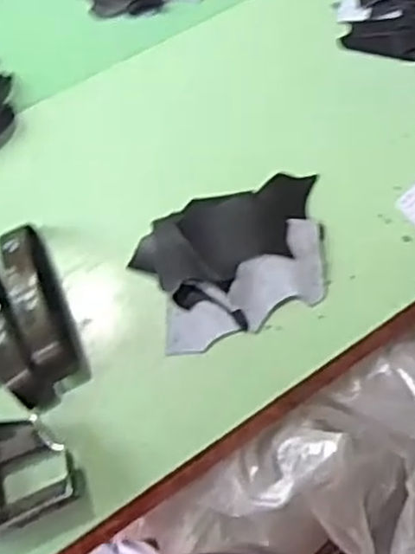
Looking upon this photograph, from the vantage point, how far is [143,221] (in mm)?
885

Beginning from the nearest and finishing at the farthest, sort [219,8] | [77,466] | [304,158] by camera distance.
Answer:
1. [77,466]
2. [304,158]
3. [219,8]

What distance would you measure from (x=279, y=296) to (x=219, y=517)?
0.233 meters

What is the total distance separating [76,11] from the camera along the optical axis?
1020mm

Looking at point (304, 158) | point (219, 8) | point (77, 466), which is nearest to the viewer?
point (77, 466)

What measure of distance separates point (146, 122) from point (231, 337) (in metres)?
0.323

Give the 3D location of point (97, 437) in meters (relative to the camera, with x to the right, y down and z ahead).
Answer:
(-0.109, 0.159, 0.789)

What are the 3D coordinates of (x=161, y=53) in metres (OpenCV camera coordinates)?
(-0.071, -0.328, 0.980)

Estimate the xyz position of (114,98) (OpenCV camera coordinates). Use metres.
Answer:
(-0.130, -0.249, 0.945)

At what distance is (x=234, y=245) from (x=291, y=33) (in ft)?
1.163

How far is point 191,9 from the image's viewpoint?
99.7cm

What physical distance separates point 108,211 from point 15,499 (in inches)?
12.71

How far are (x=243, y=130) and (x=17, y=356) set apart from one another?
410 mm

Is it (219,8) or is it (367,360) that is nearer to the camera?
(367,360)

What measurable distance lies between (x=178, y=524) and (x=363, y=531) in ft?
0.642

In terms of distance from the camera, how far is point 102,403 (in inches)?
31.53

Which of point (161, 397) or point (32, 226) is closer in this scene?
point (161, 397)

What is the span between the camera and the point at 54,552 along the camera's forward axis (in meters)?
0.760

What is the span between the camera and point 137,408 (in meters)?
0.796

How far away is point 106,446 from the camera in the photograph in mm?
786

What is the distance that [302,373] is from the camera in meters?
0.795

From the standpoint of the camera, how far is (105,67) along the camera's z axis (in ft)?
3.257

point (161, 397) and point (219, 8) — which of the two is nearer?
point (161, 397)
